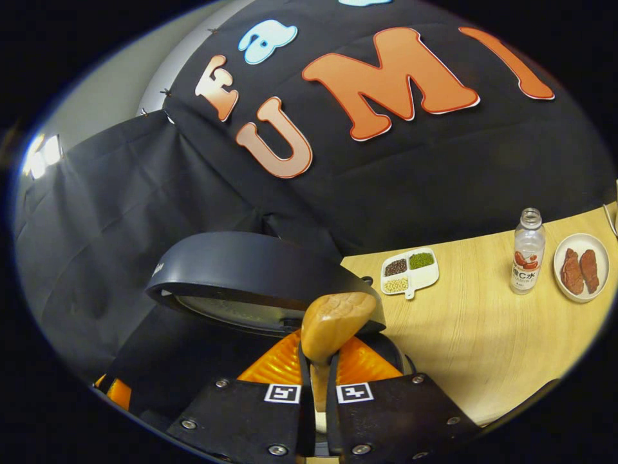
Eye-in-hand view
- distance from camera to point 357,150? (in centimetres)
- 51.8 cm
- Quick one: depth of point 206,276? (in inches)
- 3.8 in
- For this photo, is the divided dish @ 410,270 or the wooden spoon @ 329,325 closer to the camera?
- the wooden spoon
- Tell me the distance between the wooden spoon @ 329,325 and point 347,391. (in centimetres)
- 3.8 cm
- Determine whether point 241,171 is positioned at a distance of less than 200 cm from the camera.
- yes
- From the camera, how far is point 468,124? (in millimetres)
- 310 mm
